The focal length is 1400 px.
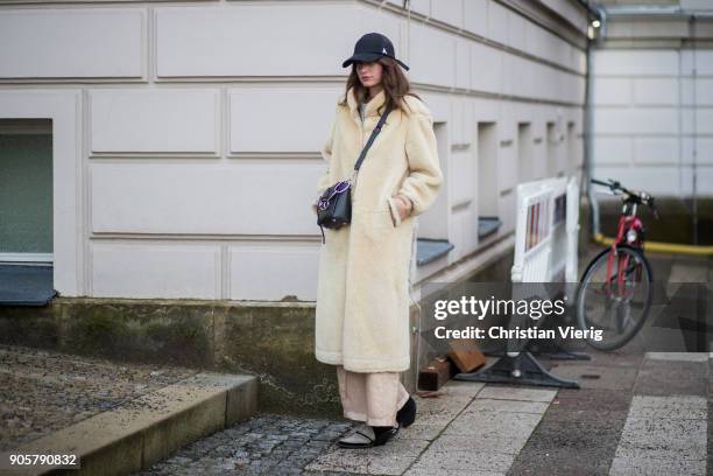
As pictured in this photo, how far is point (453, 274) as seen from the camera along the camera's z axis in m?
10.7

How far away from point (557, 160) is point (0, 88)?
1013cm

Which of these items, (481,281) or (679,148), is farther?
(679,148)

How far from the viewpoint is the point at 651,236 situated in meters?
20.7

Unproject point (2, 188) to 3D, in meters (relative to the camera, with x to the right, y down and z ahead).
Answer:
(-2.33, -0.33, 9.21)

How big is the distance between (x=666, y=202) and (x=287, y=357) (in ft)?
44.9

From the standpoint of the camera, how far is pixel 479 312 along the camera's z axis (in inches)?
443

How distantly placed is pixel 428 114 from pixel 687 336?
15.6 ft

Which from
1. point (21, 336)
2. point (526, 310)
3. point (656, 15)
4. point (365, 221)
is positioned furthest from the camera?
point (656, 15)

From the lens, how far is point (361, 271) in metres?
7.12

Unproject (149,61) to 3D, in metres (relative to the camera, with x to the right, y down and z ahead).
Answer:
(-1.23, -1.05, 8.36)

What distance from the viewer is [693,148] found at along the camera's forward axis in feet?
68.6

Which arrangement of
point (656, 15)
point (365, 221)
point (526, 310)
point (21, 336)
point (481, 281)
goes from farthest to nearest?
point (656, 15) > point (481, 281) > point (526, 310) > point (21, 336) > point (365, 221)

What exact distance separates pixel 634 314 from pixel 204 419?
4.75 metres

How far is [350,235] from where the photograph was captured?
7172 mm

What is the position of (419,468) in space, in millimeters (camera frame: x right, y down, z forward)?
(313, 1134, 6906)

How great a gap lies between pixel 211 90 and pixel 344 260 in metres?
1.65

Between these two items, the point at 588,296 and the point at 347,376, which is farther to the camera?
the point at 588,296

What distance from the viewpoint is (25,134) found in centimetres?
905

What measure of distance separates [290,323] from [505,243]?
550 centimetres

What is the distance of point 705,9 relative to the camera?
66.1 feet

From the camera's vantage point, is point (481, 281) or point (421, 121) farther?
point (481, 281)

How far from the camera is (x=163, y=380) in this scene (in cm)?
785
